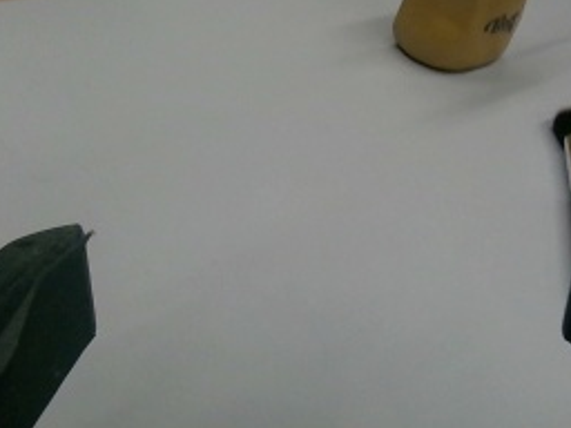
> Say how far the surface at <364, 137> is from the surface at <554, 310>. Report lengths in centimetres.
12.6 cm
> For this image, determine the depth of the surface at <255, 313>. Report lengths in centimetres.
17.5 cm
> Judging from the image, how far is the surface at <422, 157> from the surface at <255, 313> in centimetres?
13.3 cm
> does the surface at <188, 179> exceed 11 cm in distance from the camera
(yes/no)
Yes
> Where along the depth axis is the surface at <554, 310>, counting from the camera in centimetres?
19.0 cm
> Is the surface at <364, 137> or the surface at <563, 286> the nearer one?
The surface at <563, 286>
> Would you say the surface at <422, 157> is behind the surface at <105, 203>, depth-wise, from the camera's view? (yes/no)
Yes
